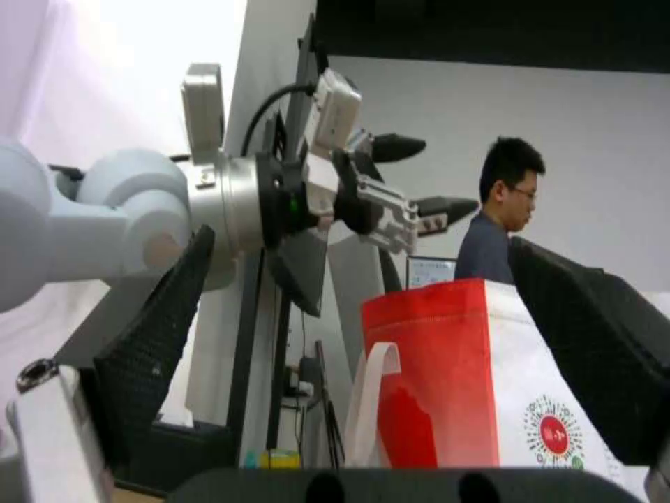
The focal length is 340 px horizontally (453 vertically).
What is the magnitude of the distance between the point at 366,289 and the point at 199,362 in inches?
39.57

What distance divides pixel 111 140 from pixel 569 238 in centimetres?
310.5

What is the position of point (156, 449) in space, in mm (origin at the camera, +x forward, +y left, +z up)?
(666, 354, -294)

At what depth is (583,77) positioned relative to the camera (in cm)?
303.5

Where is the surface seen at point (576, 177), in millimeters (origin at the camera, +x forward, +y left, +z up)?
(2837, -2034, 467)

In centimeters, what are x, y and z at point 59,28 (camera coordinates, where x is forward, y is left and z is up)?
(110.5, 90.8, 55.1)

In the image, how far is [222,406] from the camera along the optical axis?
3.463ft

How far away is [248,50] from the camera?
1.06 m

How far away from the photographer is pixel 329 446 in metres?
2.48

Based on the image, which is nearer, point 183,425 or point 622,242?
point 183,425

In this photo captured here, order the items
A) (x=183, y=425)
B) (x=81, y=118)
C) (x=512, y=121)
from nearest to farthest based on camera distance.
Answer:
1. (x=183, y=425)
2. (x=81, y=118)
3. (x=512, y=121)

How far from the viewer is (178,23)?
3.416 feet

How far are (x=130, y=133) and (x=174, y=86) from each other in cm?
16.7

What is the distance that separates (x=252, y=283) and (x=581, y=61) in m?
3.44

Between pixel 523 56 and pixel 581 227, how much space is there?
1.29 meters

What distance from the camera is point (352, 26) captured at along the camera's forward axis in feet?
11.11

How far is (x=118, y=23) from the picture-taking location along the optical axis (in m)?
1.07

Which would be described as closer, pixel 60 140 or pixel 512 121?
pixel 60 140

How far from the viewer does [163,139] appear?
0.98 m

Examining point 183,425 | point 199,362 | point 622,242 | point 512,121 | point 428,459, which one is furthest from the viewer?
point 512,121

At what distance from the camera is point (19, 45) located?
105.6 centimetres

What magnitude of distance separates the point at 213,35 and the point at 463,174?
2.50 meters

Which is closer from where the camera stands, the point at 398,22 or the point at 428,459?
the point at 428,459
